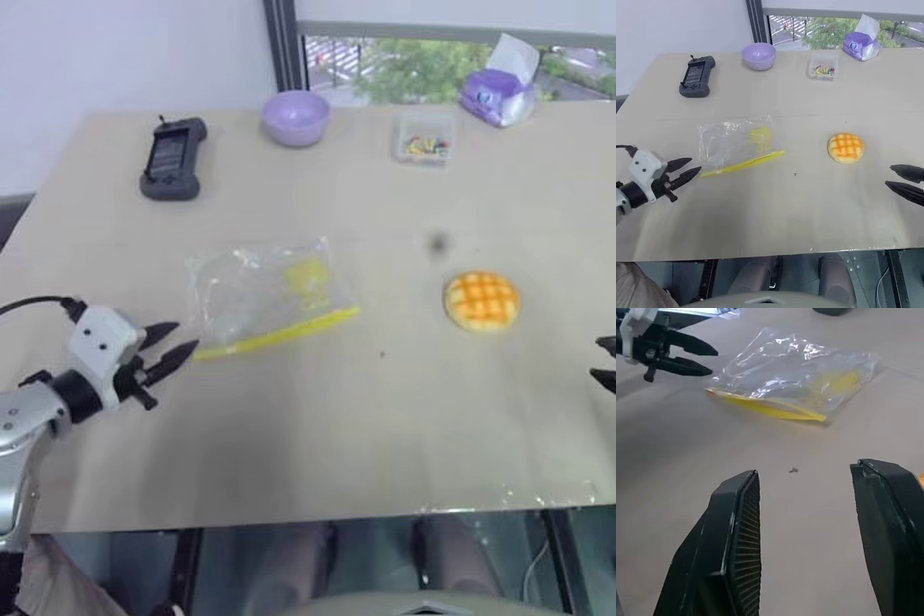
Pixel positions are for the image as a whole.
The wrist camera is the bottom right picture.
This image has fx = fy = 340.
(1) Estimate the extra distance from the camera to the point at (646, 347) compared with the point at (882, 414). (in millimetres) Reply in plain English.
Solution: The point at (646, 347) is farther by 81 mm.
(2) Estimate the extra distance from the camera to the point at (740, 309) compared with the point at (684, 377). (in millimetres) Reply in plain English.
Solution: The point at (740, 309) is farther by 243 mm.
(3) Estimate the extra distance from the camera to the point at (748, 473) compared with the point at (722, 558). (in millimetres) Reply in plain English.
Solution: The point at (748, 473) is farther by 29 mm.
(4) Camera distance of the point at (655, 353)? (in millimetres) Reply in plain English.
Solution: Roughly 456 mm from the viewpoint.
